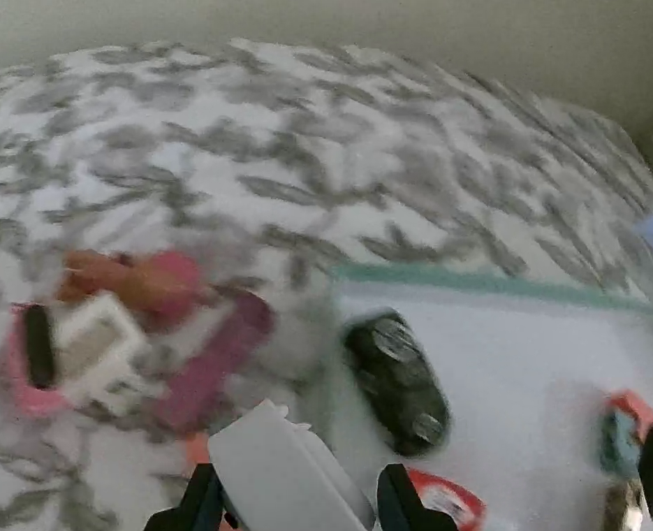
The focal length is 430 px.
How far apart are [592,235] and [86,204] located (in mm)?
378

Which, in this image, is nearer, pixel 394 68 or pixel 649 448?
pixel 649 448

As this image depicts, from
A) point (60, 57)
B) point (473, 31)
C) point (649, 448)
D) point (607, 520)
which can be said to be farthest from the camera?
point (473, 31)

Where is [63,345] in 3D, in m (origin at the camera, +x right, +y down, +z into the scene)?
(-0.122, 0.032, 0.170)

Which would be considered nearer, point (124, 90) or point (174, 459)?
point (174, 459)

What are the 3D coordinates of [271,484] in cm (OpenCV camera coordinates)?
(-1.2, 4.6, 8.2)

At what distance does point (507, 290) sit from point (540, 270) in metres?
0.062

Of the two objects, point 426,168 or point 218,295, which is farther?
point 426,168

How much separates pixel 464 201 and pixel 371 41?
252 mm

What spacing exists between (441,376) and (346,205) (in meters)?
0.121

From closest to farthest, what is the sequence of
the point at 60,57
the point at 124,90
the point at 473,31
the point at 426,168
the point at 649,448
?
the point at 649,448 < the point at 426,168 < the point at 124,90 < the point at 60,57 < the point at 473,31

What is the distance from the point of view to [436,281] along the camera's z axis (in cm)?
22.4

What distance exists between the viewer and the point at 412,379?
183 millimetres

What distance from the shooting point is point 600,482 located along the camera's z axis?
191mm

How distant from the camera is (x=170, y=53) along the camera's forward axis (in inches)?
14.66

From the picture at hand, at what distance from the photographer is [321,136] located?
1.023ft

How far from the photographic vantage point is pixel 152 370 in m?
0.197

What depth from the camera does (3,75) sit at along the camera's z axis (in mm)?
358

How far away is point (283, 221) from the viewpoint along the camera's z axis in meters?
0.258

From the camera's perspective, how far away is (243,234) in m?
0.250

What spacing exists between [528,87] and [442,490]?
0.491 meters

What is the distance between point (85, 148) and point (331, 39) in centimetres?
28.4

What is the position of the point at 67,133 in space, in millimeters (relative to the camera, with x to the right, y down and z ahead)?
(-203, -120, 294)
